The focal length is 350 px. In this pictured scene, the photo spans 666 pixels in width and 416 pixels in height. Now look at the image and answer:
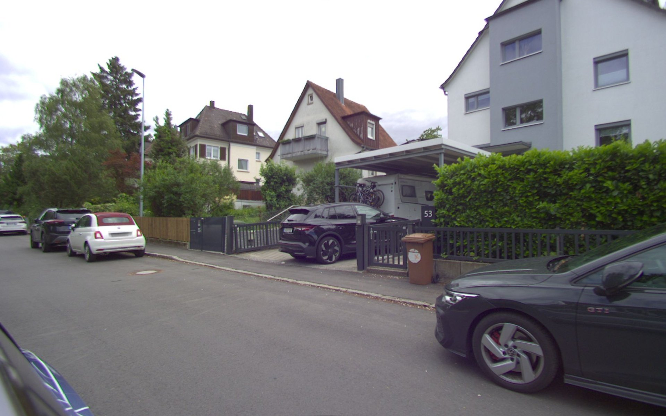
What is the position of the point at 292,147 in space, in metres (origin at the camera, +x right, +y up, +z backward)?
(-2.46, 4.00, -23.83)

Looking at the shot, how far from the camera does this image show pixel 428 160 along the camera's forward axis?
13.8 meters

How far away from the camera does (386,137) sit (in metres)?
27.7

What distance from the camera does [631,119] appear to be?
13426 millimetres

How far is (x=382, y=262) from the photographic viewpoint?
8.49 meters

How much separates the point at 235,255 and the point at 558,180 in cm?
928

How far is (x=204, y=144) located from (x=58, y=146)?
1683 centimetres

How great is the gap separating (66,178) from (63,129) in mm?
15958

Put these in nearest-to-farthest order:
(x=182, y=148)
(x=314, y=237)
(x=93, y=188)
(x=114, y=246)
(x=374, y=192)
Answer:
(x=314, y=237)
(x=114, y=246)
(x=374, y=192)
(x=182, y=148)
(x=93, y=188)

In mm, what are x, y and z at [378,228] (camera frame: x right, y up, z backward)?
(1128, -479, -7659)

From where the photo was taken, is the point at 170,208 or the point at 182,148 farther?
the point at 182,148

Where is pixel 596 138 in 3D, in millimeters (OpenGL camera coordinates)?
(11041, 2742, -14245)

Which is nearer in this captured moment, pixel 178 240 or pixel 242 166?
pixel 178 240

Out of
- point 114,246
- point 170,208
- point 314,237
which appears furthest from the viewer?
point 170,208

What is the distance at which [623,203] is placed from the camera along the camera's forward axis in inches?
200

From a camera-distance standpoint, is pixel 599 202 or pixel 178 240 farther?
pixel 178 240

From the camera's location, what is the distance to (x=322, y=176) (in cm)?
1806

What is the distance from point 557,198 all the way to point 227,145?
107 feet

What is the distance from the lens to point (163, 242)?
47.5 ft

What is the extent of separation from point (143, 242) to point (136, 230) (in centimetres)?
43

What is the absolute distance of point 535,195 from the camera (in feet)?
19.4

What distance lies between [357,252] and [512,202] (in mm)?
4502

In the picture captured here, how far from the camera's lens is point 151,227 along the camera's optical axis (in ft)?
50.3
